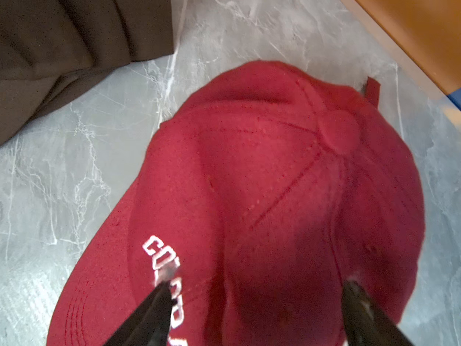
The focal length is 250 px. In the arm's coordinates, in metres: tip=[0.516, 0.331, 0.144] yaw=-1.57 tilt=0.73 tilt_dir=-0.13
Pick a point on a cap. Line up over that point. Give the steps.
Cap: pixel (273, 197)
Spot straight below the gripper: (258, 295)
Gap right in the image ~ 0.004 m
Gap up in the image ~ 0.034 m
Image right, in the arm's axes = (cos(yaw), sin(yaw)) = (cos(-1.57), sin(-1.57)) = (0.001, -1.000)
Image up, in the arm's axes = (-sin(yaw), cos(yaw)) = (1.000, 0.001)
Move = gap right * image right + gap up * image up = 0.004 * (0.001, -1.000) + 0.034 * (1.000, 0.001) = (0.034, -0.004) m
Target = tip + move = (0.516, 0.331) + (0.034, -0.004) = (0.550, 0.327) m
Distance to move = sqrt(0.034**2 + (-0.004)**2) = 0.034 m
Lined up already (within 0.02 m)? 0.034 >= 0.02, so no
